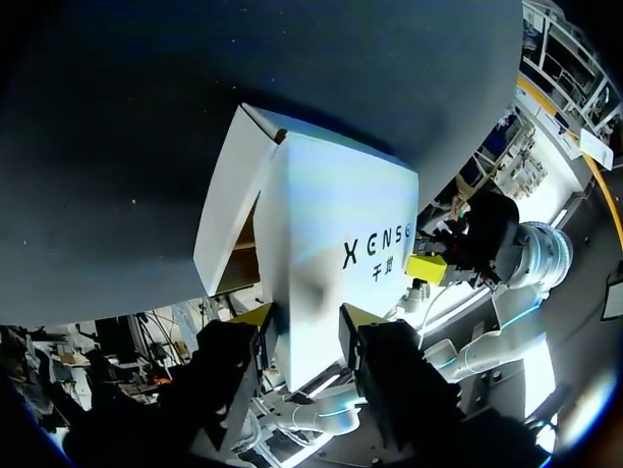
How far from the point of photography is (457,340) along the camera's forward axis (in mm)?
3632

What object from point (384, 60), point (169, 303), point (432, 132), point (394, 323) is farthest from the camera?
point (432, 132)

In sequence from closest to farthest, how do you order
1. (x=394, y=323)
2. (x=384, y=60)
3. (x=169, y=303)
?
(x=394, y=323) < (x=384, y=60) < (x=169, y=303)

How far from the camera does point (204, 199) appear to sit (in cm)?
13.3

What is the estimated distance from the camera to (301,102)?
11.3 centimetres

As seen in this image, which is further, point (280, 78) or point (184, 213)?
point (184, 213)

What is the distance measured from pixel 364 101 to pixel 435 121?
0.15m

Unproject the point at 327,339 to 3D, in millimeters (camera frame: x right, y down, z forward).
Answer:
(10, 68, 127)

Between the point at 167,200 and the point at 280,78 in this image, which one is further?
the point at 167,200

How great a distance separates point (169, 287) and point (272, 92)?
0.678ft

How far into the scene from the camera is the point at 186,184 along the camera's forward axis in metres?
0.11

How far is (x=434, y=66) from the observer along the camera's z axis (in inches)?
5.17

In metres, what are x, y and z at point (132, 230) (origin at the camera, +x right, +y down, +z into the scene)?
(-0.122, -0.001, 0.110)

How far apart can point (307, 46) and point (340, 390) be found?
30.68 inches

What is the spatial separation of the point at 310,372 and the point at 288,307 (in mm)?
62

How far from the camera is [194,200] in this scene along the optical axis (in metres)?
0.13

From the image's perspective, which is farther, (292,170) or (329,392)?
(329,392)

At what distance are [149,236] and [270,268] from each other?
0.325 ft

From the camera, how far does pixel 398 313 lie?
4.670 ft

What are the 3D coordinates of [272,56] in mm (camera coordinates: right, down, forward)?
(-19, -88, 79)

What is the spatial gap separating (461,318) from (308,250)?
17.434 feet

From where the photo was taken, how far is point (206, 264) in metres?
0.15

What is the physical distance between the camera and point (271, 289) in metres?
0.11
